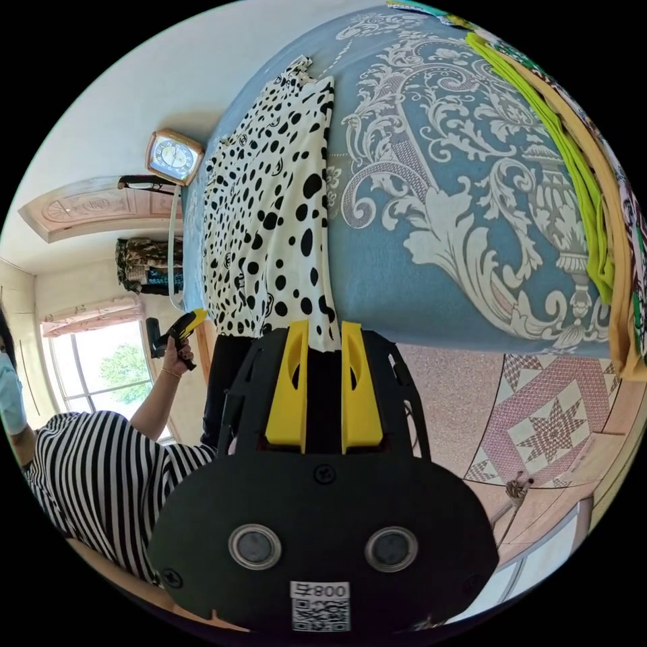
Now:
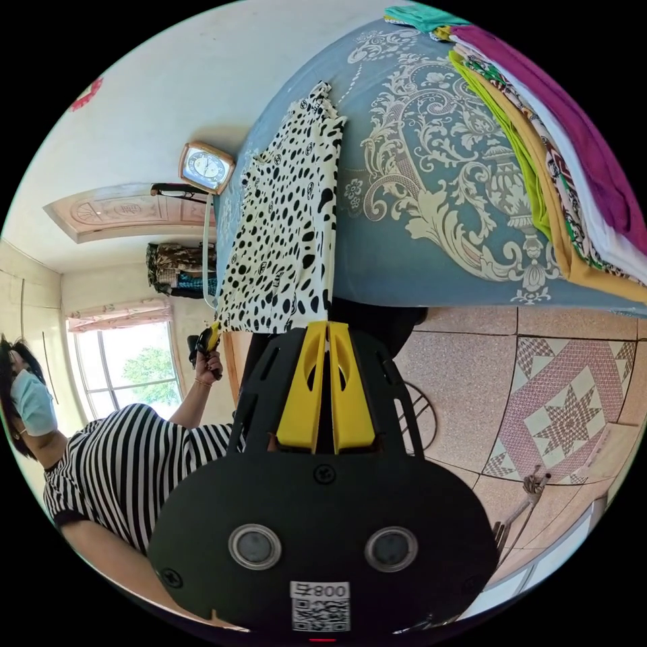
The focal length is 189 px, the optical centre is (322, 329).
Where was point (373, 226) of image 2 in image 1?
[354, 235]
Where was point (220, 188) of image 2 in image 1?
[188, 179]
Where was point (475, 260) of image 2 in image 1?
[506, 310]
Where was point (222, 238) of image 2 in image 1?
[188, 233]
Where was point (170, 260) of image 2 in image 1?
[139, 256]
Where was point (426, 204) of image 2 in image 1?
[438, 211]
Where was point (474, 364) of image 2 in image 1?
[458, 375]
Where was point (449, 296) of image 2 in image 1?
[456, 346]
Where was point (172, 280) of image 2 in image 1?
[141, 277]
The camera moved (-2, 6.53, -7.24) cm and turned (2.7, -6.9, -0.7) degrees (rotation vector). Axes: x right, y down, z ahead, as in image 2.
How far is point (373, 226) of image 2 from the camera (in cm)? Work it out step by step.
In image 1: (354, 235)
Lens distortion: too large to triangulate
Depth ≈ 24.5 cm
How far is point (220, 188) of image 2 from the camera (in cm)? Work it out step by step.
In image 1: (188, 179)
Lens distortion: too large to triangulate
Depth ≈ 98.2 cm
